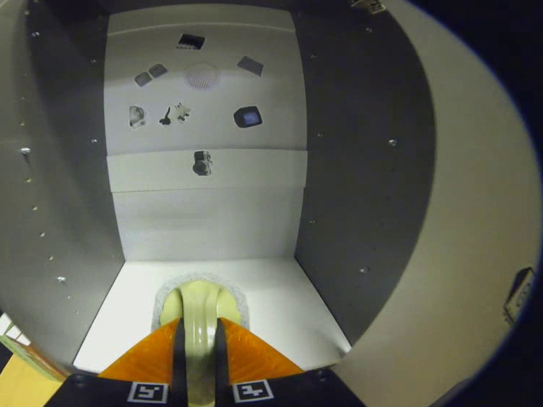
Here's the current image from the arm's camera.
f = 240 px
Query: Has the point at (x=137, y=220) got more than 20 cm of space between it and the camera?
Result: yes
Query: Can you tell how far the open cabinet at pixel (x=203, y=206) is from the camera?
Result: 40.9 cm, roughly.
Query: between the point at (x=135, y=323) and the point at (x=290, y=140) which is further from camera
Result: Probably the point at (x=290, y=140).
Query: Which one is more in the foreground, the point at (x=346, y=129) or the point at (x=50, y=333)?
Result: The point at (x=50, y=333) is closer to the camera.
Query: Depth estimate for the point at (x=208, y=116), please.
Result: I'd estimate 37.0 cm.
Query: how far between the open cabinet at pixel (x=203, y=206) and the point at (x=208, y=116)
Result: Around 18.1 cm.
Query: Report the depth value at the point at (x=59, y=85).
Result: Its depth is about 16.8 cm.
